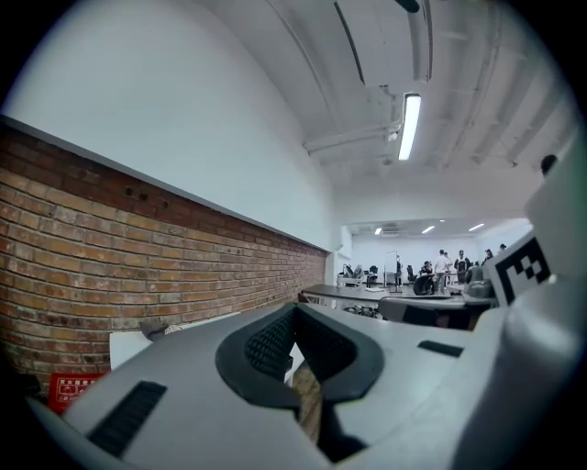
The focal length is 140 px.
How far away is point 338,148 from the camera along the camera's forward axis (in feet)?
5.933

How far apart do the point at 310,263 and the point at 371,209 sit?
1999mm

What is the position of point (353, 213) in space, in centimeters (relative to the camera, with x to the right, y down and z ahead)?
(143.7, -49.8, 310.7)

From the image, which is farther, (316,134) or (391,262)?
(391,262)

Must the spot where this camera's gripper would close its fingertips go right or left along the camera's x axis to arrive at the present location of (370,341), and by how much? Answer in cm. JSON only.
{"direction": "right", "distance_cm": 2.9}

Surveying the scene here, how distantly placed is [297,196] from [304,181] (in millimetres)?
337

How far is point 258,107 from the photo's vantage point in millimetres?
955

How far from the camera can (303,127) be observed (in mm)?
1830

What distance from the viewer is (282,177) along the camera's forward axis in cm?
128.9

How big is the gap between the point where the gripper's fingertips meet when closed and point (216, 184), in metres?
0.782

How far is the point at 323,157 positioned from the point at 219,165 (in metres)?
2.293

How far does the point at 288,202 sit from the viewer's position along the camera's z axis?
4.522 ft

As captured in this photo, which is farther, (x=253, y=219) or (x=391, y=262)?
(x=391, y=262)

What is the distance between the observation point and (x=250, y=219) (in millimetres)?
943

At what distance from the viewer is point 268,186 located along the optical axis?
108.9 centimetres

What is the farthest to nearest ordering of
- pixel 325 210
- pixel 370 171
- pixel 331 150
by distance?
pixel 370 171 > pixel 325 210 > pixel 331 150

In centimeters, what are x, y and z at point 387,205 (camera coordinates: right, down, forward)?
(220.4, -68.2, 283.3)

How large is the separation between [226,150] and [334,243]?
9.325 feet

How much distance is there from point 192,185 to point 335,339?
2.498 ft

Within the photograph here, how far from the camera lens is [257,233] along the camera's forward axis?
1.159 metres

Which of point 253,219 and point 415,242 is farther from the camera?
point 415,242

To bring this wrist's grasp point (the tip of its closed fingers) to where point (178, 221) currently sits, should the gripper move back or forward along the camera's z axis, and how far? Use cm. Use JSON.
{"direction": "forward", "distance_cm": 49.8}

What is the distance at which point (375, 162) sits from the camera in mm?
2613

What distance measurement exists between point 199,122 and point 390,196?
11.943 ft

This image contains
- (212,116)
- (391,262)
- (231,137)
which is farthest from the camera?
(391,262)

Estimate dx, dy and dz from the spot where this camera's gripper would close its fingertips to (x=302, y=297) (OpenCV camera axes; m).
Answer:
(0.093, 0.627, 1.297)

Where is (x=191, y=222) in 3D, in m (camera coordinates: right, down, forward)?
(-0.566, -0.066, 0.674)
